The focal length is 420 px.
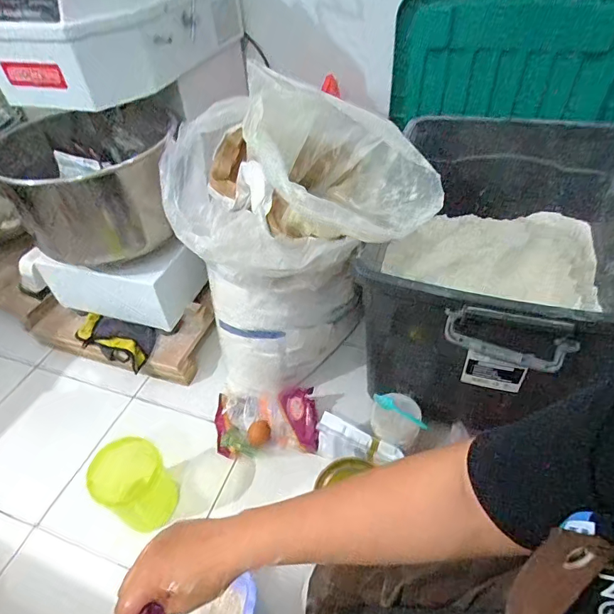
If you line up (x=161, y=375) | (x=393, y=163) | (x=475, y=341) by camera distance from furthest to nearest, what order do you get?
(x=161, y=375)
(x=393, y=163)
(x=475, y=341)

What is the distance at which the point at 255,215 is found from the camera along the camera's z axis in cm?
65.9

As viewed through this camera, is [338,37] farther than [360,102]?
No

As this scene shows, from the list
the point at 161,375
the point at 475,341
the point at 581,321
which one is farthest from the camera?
the point at 161,375

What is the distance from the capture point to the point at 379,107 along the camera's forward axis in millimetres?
1231

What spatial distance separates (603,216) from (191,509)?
1130 millimetres

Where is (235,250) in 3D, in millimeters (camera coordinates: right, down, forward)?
(-104, -82, 618)

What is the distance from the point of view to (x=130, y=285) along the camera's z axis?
907 millimetres

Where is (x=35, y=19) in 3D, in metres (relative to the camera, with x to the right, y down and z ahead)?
(-0.425, -0.450, 0.662)

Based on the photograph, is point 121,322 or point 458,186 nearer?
point 121,322

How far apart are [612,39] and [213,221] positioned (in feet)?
2.921

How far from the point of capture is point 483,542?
33.9 centimetres

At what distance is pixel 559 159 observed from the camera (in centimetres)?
102.1

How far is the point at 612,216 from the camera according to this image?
3.311 ft

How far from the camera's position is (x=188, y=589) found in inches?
14.13

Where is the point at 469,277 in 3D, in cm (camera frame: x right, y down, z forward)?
(37.1, -6.7, 96.8)

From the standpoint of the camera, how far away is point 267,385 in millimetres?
911

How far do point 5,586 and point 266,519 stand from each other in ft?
2.008

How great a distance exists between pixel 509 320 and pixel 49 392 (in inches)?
39.43

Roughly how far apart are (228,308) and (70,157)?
1.499ft

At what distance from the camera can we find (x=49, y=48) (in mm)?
665

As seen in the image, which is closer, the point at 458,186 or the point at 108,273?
the point at 108,273

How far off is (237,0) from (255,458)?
98.5 centimetres
